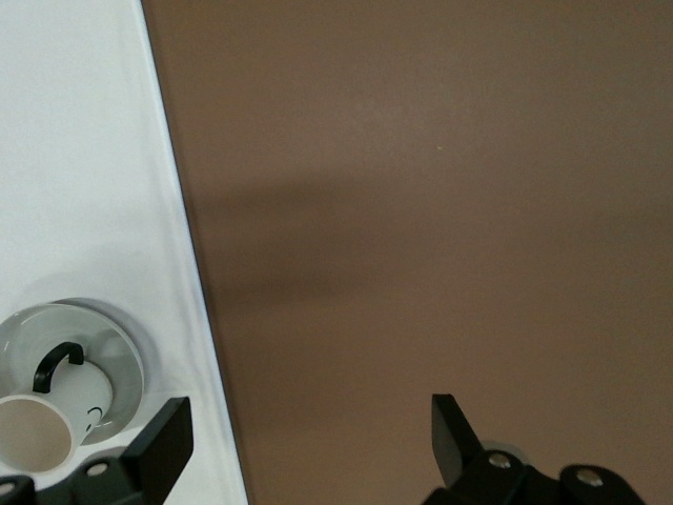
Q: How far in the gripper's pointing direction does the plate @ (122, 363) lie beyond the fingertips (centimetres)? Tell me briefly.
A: The approach depth from the fingertips to the plate @ (122, 363) is about 31.4 centimetres.
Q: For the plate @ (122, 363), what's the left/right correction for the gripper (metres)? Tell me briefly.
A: To line the gripper up with the plate @ (122, 363), it needs to move 0.247 metres left.
